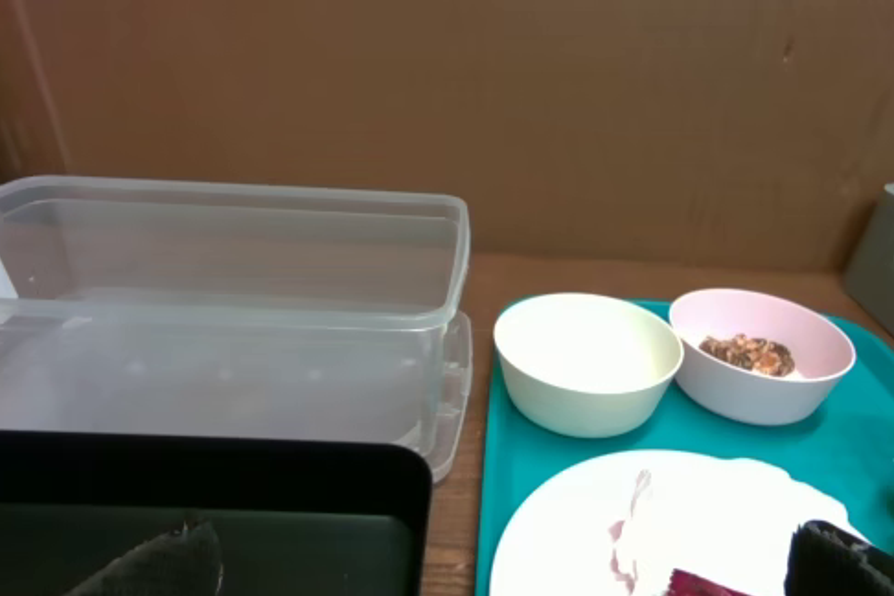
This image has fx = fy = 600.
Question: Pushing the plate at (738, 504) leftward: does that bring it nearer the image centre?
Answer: yes

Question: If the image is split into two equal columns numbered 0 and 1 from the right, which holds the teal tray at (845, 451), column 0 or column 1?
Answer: column 0

